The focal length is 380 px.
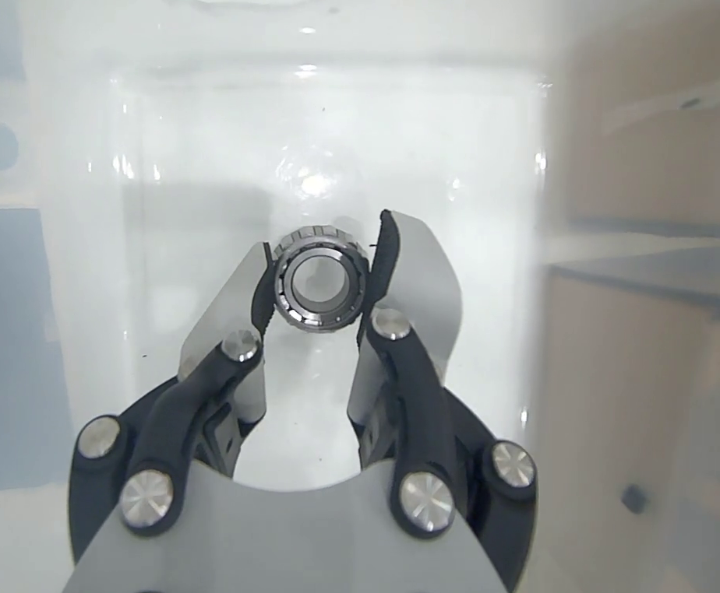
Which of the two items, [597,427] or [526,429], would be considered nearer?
[597,427]

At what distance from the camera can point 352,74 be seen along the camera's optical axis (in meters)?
0.13

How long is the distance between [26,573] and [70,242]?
0.16 metres

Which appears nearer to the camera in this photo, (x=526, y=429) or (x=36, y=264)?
(x=36, y=264)

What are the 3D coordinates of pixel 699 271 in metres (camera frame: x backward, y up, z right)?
(-0.111, 0.007, 0.094)

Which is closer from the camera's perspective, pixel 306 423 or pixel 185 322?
pixel 185 322

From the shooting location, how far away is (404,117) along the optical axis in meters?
0.14

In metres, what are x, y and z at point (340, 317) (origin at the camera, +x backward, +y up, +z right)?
(-0.126, -0.007, -0.007)

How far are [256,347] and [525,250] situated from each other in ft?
0.41

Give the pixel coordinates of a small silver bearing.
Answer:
(317,289)

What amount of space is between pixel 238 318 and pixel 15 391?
0.390 feet

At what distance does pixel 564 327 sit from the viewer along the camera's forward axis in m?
0.16

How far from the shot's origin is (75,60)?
0.350 ft

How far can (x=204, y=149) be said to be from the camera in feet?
0.42

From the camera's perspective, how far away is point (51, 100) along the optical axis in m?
0.11

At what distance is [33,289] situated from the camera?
126 mm

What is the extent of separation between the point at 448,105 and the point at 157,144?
11.3 cm

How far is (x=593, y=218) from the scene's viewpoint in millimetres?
144

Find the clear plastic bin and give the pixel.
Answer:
(330,105)
